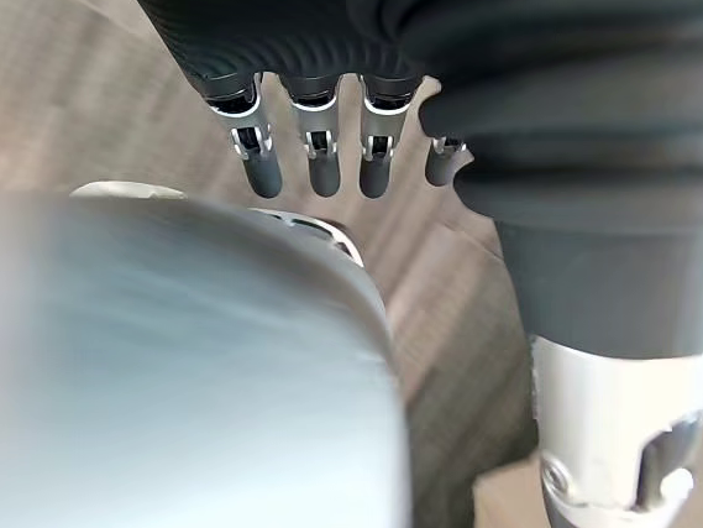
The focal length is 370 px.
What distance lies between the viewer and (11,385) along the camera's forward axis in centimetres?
11.7

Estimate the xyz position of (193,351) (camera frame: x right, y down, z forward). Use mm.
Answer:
(-59, 33, 140)

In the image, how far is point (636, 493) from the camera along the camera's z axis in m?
0.061

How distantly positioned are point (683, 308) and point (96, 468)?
5.66 inches

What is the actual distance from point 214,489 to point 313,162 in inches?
4.90

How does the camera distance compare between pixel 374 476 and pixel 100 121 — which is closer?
pixel 374 476

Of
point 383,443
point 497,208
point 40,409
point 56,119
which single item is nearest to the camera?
point 497,208

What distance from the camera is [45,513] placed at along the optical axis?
0.333ft

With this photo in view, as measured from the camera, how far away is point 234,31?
73mm

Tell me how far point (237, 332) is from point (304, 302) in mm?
35

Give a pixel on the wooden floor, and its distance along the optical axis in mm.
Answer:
[62,78], 549 mm

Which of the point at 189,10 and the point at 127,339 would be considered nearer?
the point at 189,10

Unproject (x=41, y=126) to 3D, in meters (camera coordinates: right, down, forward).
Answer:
(-0.457, -0.202, 0.559)

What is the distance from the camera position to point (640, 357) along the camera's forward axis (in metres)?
0.054

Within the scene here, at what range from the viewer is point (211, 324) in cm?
15.1

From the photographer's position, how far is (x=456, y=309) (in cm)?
62.4

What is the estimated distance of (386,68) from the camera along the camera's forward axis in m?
0.082

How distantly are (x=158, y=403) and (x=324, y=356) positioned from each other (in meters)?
0.062
